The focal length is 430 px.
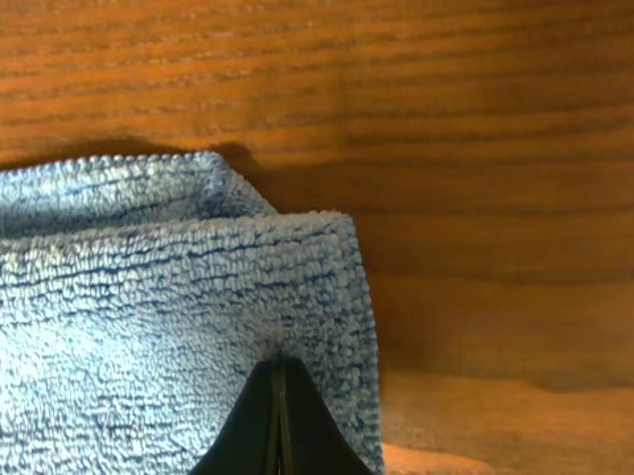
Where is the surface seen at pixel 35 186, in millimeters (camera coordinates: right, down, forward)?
(-79, -14, 112)

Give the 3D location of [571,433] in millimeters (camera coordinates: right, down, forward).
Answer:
(62, 48, 111)

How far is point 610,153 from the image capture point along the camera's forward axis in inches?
4.24

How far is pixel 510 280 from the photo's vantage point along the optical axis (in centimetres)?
11.0

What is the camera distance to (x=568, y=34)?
0.352 ft

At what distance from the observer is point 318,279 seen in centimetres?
10.1

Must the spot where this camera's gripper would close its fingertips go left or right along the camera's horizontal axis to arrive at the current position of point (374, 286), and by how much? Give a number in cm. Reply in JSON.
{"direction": "right", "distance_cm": 2.4}

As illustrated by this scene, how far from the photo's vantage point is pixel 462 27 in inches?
4.27

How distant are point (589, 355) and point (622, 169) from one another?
45 mm

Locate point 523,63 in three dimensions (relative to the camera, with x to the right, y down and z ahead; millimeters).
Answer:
(50, -42, 108)

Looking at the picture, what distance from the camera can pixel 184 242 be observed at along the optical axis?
3.98 inches

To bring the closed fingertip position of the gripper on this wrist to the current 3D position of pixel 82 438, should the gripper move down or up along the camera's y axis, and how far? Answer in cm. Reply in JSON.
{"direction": "down", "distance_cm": 2.1}

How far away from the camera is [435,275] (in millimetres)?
111

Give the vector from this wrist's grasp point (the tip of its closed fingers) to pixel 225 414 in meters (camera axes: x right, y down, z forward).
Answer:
(-0.014, 0.011, 0.014)

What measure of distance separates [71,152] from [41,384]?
0.065 metres

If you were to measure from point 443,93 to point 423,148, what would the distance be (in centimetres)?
1.4

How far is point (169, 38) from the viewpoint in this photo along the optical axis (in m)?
0.112

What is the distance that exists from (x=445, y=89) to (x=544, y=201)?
0.036 meters

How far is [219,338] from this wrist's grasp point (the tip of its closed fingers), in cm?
2.0

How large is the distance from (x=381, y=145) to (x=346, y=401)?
0.064 metres

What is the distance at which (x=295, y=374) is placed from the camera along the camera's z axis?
0.084m

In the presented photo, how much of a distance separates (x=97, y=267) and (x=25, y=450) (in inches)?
2.39
